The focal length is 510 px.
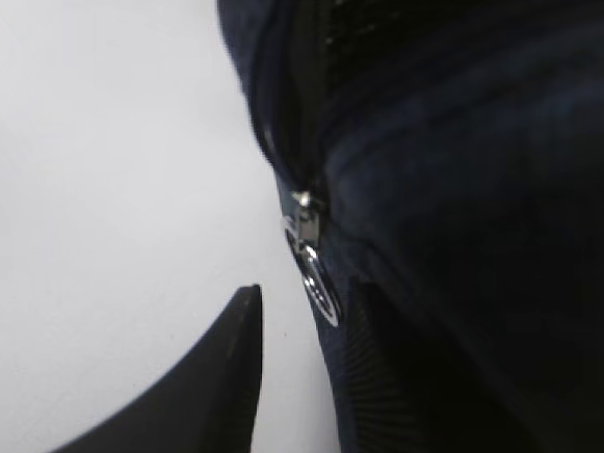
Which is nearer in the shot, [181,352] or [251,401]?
[251,401]

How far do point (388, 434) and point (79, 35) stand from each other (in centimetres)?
26.2

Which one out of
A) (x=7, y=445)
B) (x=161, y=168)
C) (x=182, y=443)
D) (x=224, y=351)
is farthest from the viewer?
(x=161, y=168)

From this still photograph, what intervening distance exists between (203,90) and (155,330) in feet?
0.381

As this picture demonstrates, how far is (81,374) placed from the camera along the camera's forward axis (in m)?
0.190

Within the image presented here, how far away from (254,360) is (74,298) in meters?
0.126

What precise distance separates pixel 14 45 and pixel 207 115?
116 mm

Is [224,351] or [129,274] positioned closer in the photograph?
[224,351]

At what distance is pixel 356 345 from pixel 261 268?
10.0 centimetres

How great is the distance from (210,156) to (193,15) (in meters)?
0.092

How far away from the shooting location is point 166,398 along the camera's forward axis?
0.075 metres

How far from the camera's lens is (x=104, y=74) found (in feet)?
0.831

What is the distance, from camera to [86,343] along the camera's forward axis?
7.66 inches

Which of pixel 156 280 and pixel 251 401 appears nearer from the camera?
pixel 251 401

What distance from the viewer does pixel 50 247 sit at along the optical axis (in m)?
0.212

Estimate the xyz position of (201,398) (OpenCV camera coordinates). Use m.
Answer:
(-0.014, 0.025, 0.074)

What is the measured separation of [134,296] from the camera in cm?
20.2

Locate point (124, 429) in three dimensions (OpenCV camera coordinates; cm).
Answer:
(-2.3, 2.6, 6.7)

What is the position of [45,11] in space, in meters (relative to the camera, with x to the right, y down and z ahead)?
(-0.139, -0.116, 0.276)

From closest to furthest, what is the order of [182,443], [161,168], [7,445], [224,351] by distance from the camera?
[182,443] < [224,351] < [7,445] < [161,168]

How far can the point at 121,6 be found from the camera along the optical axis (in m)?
0.275

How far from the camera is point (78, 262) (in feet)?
0.685

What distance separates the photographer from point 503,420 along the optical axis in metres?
0.068
